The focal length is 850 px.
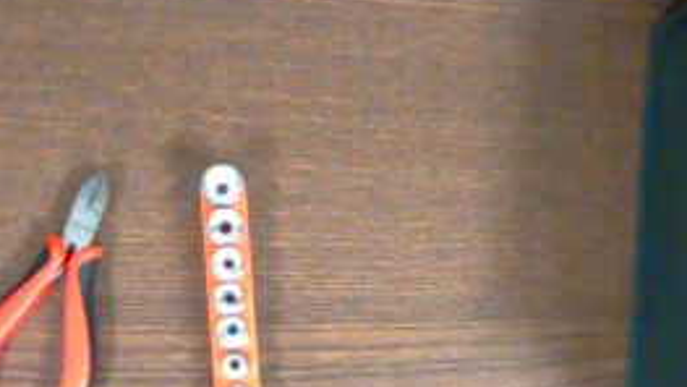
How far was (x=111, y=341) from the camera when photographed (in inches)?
13.25

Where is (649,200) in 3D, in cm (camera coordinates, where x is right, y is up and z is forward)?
(12.9, -0.2, 36.0)

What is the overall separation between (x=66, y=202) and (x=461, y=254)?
16.3 cm

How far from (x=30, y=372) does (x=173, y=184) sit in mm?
91

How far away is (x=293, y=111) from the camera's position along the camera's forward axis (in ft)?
1.17

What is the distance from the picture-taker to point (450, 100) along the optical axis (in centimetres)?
36.5

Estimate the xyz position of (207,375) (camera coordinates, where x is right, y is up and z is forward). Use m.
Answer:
(-0.053, -0.071, 0.338)

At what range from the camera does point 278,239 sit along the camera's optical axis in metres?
0.35

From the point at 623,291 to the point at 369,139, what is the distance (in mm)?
123

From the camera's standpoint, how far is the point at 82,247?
0.33 m

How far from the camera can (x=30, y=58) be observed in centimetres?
35.1

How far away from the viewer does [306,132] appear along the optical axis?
0.36m

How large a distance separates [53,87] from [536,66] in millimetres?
207

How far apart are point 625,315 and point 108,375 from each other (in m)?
0.21

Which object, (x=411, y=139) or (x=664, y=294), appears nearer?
(x=664, y=294)

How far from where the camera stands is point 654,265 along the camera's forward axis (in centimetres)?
34.8

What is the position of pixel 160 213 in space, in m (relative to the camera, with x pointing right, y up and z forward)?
(-0.074, -0.008, 0.346)

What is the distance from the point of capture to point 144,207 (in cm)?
34.6

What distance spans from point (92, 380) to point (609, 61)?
10.06 inches
